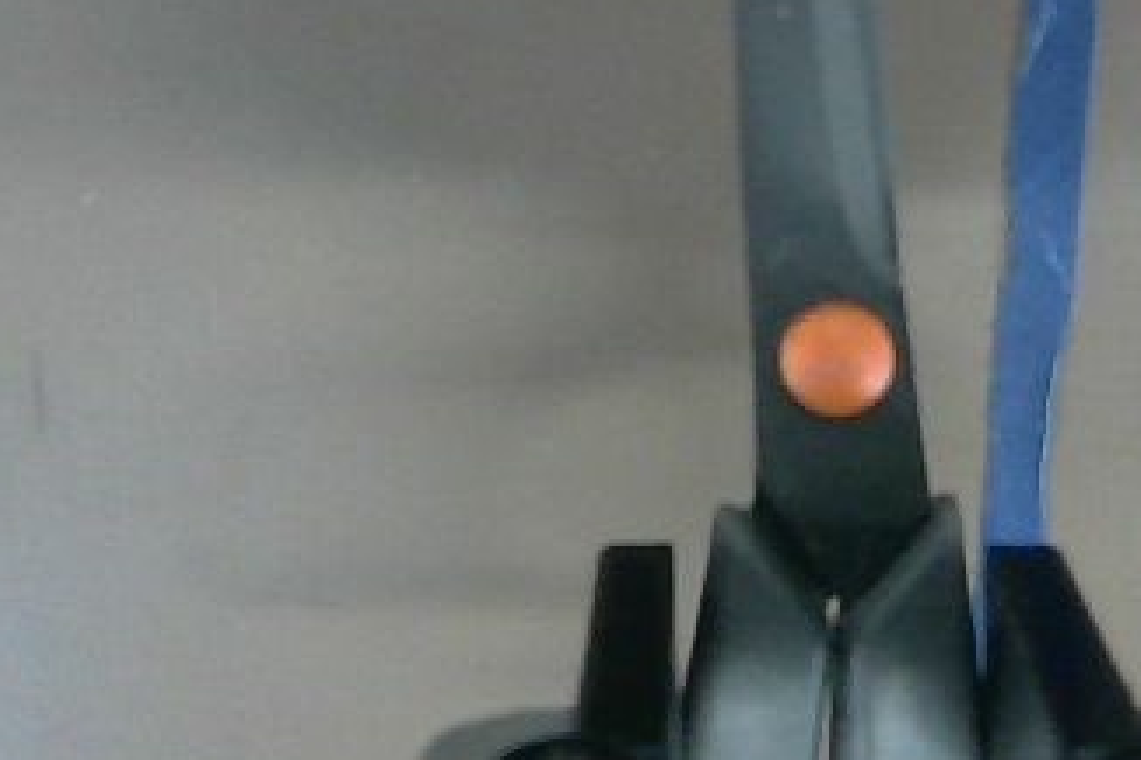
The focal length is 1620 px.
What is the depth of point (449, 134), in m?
0.23
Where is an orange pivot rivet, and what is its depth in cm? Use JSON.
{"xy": [838, 348], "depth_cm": 14.4}
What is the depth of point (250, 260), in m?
0.24
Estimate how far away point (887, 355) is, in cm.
14.4
